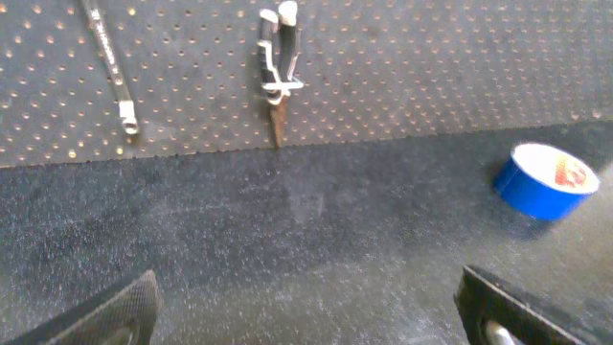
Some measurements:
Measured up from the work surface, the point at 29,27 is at 153 millimeters.
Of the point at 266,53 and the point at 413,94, the point at 266,53 is higher.
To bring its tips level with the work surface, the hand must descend 175 millimeters.
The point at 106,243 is 0 millimeters above the work surface.
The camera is 266 millimeters above the work surface.
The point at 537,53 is 127 millimeters above the work surface.
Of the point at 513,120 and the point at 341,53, the point at 513,120 is lower.
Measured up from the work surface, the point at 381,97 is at 68 millimeters.
